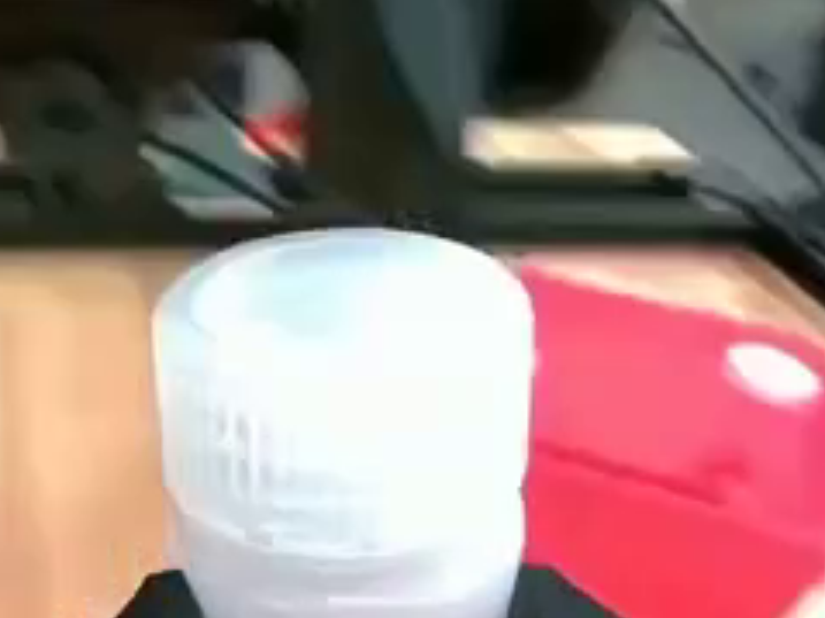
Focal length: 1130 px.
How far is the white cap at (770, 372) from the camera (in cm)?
37.7
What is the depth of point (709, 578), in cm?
32.9
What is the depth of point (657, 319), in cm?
41.4
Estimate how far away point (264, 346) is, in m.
0.087
